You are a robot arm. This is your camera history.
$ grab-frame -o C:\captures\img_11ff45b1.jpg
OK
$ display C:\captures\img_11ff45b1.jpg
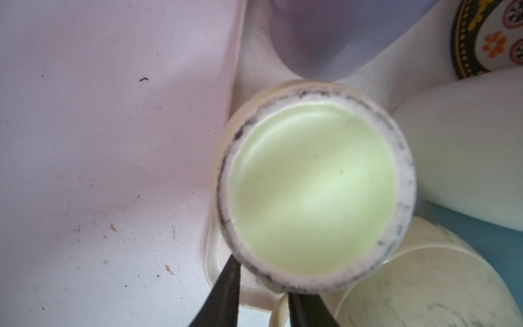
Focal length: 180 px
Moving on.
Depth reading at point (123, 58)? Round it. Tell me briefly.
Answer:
Estimated at 0.15 meters.
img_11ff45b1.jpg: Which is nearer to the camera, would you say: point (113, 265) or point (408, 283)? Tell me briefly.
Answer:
Point (408, 283) sits closer.
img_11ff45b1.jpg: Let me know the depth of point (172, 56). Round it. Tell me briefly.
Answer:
Roughly 0.15 meters from the viewpoint.
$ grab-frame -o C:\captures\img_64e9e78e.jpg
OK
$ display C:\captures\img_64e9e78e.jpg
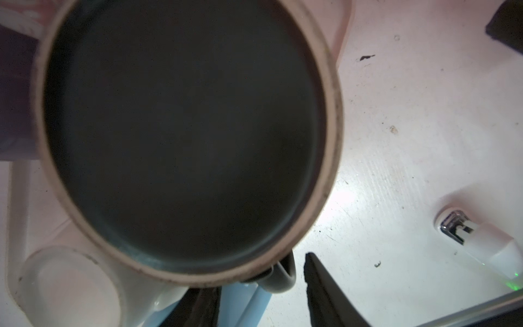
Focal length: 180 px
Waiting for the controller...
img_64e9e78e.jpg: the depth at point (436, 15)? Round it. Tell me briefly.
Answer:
Point (436, 15) sits about 0.15 meters away.
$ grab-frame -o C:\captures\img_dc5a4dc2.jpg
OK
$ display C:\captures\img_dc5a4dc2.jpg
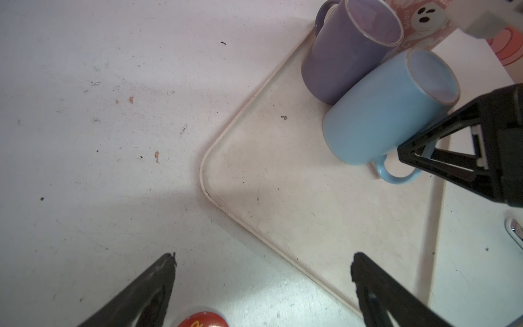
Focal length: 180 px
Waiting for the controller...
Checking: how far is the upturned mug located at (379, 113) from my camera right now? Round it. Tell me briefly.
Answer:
Close to 0.17 meters.
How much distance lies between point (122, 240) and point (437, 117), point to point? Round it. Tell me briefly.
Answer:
Just about 0.28 meters.
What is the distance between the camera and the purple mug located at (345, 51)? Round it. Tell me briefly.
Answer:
0.20 meters.
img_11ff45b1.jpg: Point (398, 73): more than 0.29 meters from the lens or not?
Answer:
no
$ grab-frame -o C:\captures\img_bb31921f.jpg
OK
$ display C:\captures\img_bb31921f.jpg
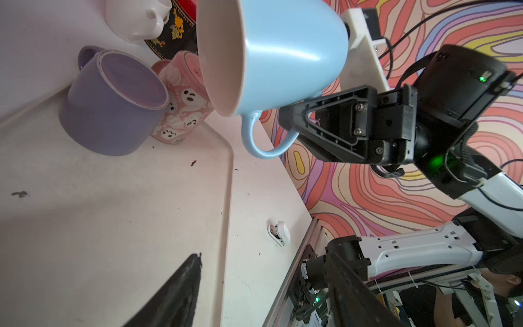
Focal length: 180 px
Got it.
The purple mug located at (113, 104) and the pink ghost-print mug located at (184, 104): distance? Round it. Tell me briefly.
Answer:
Close to 0.09 meters.
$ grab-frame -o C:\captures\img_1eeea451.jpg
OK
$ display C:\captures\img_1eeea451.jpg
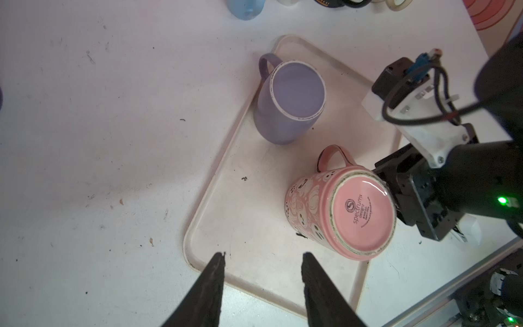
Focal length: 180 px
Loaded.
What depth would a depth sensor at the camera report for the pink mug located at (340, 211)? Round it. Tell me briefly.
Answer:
The camera is 0.17 meters from the pink mug located at (340, 211).
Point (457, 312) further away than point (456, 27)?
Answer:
no
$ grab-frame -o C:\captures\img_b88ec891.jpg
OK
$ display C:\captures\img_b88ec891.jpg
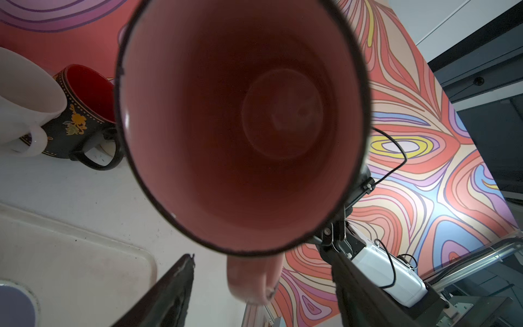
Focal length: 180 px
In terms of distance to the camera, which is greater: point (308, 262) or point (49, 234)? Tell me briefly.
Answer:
point (308, 262)
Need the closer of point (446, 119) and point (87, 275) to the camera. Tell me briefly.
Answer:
I'd say point (87, 275).
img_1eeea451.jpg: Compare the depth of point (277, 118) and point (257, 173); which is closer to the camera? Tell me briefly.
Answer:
Going with point (277, 118).
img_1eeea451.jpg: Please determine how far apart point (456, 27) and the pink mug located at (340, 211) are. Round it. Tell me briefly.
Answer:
0.57 meters
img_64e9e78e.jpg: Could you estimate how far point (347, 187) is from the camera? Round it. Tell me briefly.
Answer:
Roughly 0.17 meters.
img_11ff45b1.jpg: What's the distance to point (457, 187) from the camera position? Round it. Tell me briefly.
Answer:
The depth is 0.10 meters.
